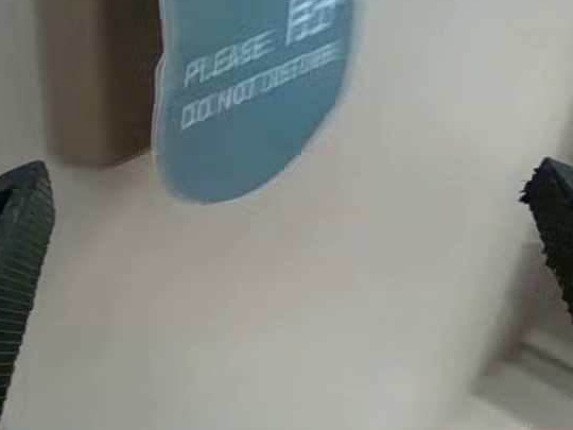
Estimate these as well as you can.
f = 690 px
1. Need to know the nearer one: the surface at column 256, row 207 or the surface at column 18, row 109. Answer in a sentence.
The surface at column 18, row 109 is the nearer one.
2. Need to know the nearer one: the surface at column 216, row 397 or the surface at column 102, row 267. Answer in a sentence.
The surface at column 102, row 267 is the nearer one.
3. Need to know the nearer one: the surface at column 183, row 368 or the surface at column 418, row 36. Answer in a sentence.
The surface at column 183, row 368 is the nearer one.
4. Estimate the distance from the camera to the surface at column 212, row 4. In cm, please. Answer in a sentence.
I'd estimate 15.3 centimeters.
5. Measure the surface at column 183, row 368 to the surface at column 216, row 397, straight line. In cm, please. Tell me briefly.
Looks like 5.9 centimeters.
6. If you measured straight from the surface at column 18, row 109 to the surface at column 418, row 36 with a ruler, what would you get, in cm? Answer in a sentence.
My estimate is 29.9 centimeters.
